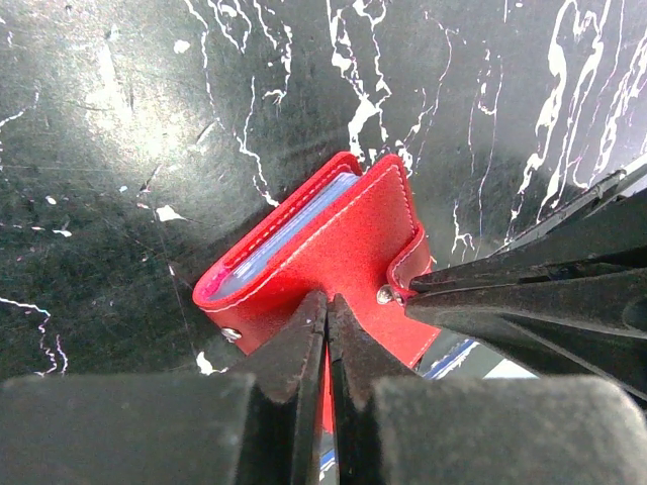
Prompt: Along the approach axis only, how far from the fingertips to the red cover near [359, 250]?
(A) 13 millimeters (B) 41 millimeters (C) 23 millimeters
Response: (A) 13 millimeters

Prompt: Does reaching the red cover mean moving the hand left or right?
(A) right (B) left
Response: (A) right

